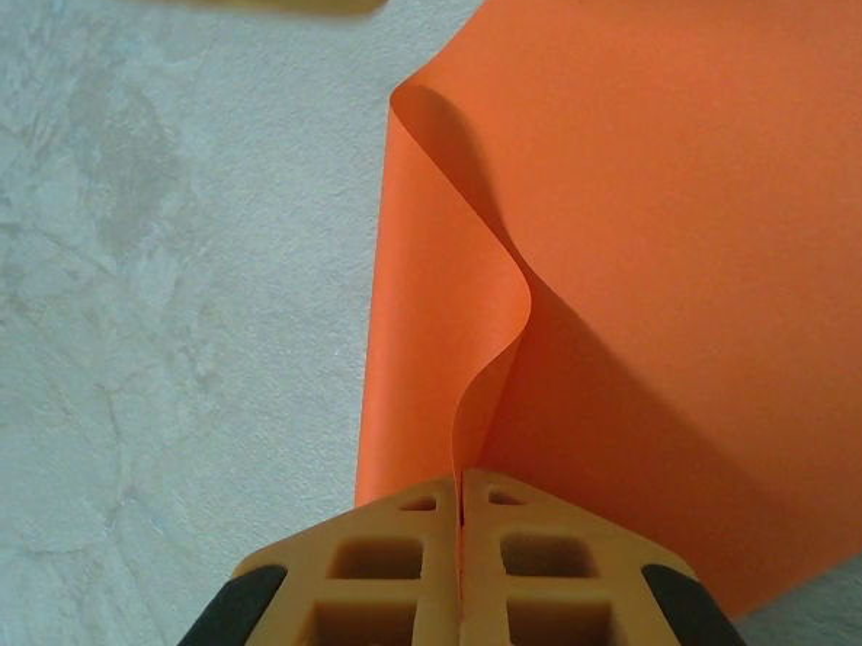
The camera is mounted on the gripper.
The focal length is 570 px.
**Question:** how should the end effector move to reach the orange sheet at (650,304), relative to itself
Give it in m. Use a full sentence.
**Answer:** For the tool tip to get to the orange sheet, move it 0.026 m to the right, 0.035 m up and 0.003 m forward.

